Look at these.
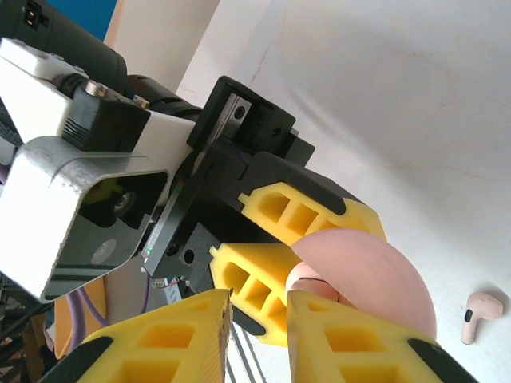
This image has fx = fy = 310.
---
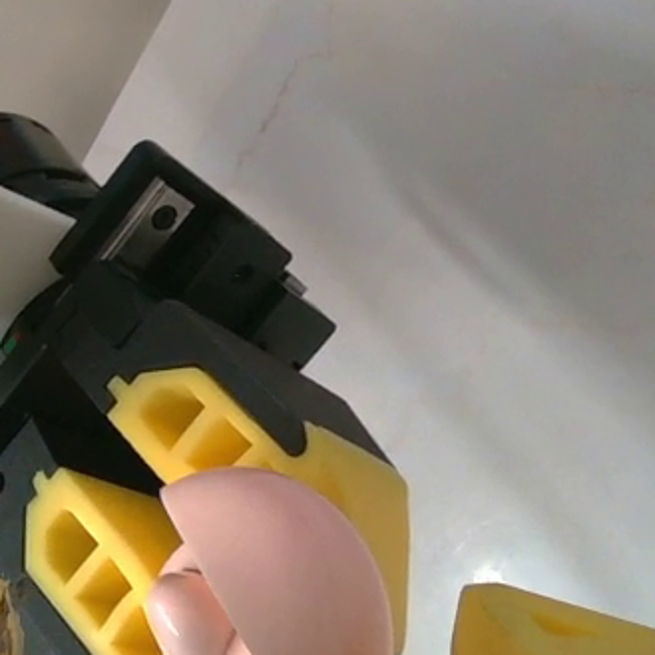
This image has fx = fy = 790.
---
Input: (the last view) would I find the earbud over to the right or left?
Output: left
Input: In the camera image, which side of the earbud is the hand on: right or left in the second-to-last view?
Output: left
